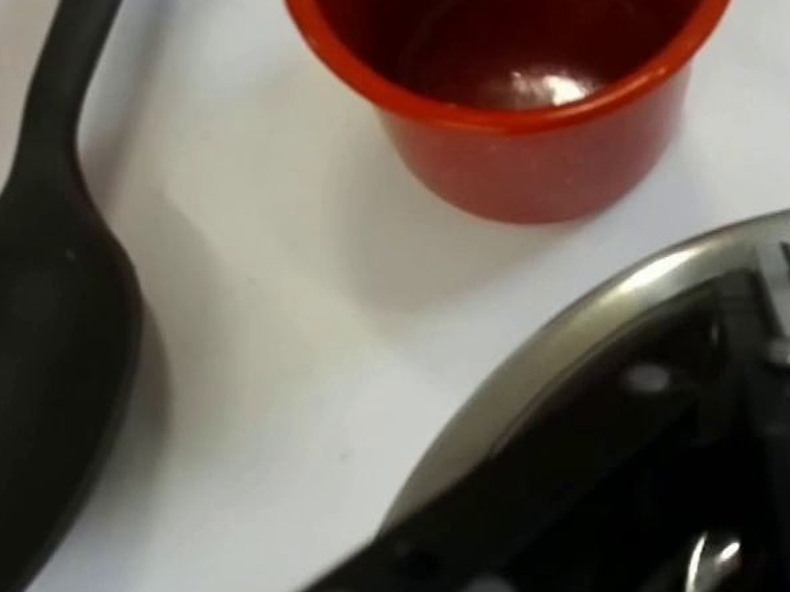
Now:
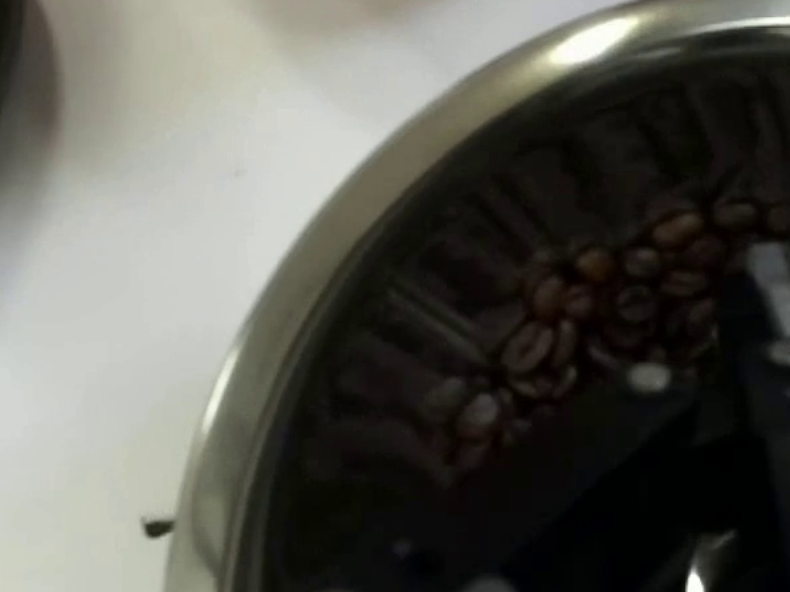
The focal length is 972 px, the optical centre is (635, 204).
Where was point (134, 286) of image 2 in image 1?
[248, 584]
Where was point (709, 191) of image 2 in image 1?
out of view
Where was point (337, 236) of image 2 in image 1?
hidden
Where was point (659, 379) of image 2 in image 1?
on the gripper
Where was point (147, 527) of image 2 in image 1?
out of view
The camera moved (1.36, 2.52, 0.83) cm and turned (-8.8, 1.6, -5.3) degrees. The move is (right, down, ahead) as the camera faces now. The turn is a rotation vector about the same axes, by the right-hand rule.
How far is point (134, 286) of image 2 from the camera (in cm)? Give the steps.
Same point in image 1: (248, 584)
Lens distortion: small
Corrected for the turn = (248, 584) rotated by (8.8, -1.6, 5.3) degrees = (208, 387)
Parallax in y = 387 - 286 = 101 px
Pixels from centre = 387 - 204 = 183 px
Depth = (focal length * move down - pixels from centre * move ahead) / parallax = (972 * 2.52 - 183 * 0.83) / 101 = (2449.44 - 151.89) / 101 = 2297.55 / 101 = 22.7 cm
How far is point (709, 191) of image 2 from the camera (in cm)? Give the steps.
Same point in image 1: out of view, so can't triangulate
Depth by eye ≈ 19.8 cm
